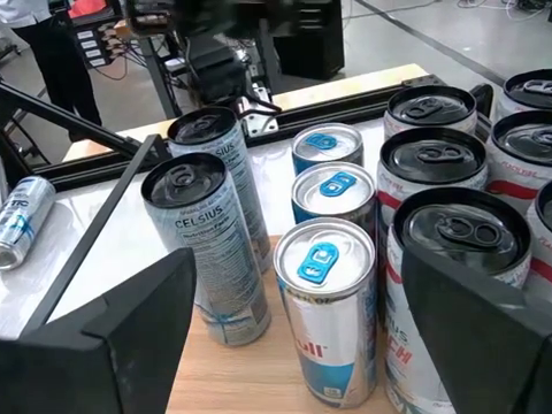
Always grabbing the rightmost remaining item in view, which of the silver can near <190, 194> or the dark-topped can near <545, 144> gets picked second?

The silver can

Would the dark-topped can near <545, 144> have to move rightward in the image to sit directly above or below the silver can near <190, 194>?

No

